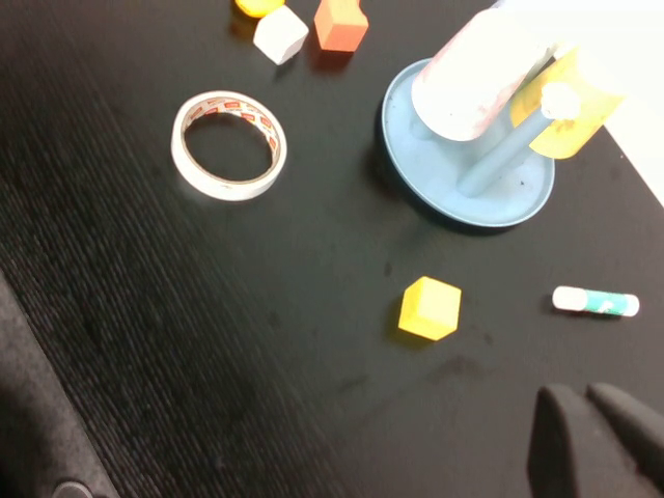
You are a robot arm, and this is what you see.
How wide is the yellow block seen at (432, 301) from the gripper's point of view?
4.5 cm
